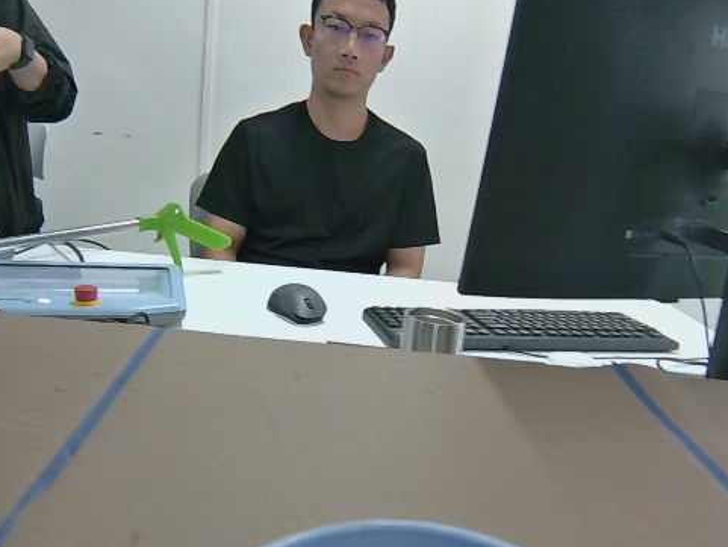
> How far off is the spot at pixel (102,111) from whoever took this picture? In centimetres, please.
238.1 centimetres
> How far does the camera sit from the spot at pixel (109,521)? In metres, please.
0.325 metres
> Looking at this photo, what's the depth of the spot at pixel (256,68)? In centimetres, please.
239.4 centimetres
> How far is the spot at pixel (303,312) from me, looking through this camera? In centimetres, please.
97.8 centimetres
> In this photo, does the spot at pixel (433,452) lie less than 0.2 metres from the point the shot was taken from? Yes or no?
No
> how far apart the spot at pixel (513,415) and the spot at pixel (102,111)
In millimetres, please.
2229 millimetres
